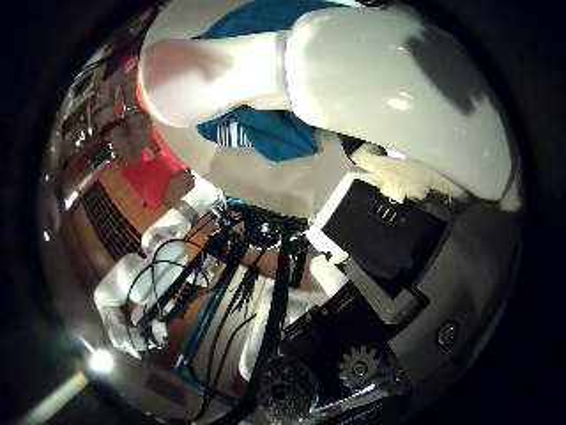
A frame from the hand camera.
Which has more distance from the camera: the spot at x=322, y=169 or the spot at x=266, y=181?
The spot at x=266, y=181
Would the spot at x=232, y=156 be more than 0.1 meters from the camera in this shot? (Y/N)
Y
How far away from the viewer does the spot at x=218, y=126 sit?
0.20 meters
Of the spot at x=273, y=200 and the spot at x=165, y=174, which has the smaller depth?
The spot at x=273, y=200
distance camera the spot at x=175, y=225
0.33 meters
